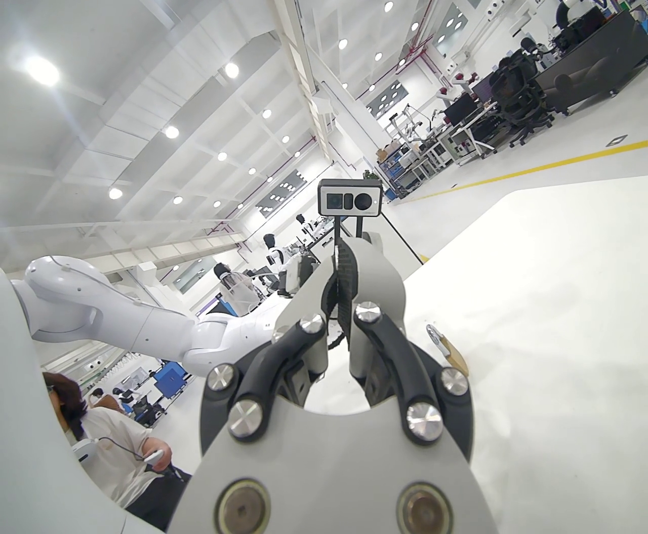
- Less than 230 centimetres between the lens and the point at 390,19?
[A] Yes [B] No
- B
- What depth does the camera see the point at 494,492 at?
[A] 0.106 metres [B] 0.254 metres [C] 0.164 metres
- C
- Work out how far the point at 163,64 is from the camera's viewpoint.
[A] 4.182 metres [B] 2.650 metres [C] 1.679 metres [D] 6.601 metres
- B
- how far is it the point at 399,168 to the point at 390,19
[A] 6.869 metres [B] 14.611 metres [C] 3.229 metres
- C
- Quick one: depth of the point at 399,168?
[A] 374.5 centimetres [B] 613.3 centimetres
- B
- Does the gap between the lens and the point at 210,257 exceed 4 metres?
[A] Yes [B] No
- A
